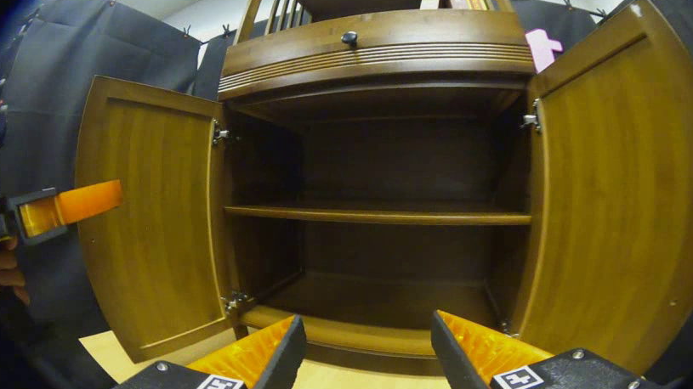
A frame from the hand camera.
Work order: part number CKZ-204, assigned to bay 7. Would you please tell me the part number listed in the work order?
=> The part number is CKZ-204.
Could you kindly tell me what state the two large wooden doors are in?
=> Both doors are wide open.
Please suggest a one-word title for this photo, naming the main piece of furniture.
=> Cabinet
is the single bare shelf seen at (376, 215) further away than 20 cm from cam
Yes or no?
=> Yes
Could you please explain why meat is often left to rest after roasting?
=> Resting lets the juices settle back through the meat, so less is lost when it is carved.
I'm trying to figure out if point (361, 78) or point (554, 223) is closer to the camera. Which? Answer in a sentence.
=> The nearer one is point (554, 223).
Estimate depth: point (355, 59). Answer in a sentence.
=> The camera is 37.8 cm from point (355, 59).
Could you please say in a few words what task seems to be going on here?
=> Opening or closing cabinet doors
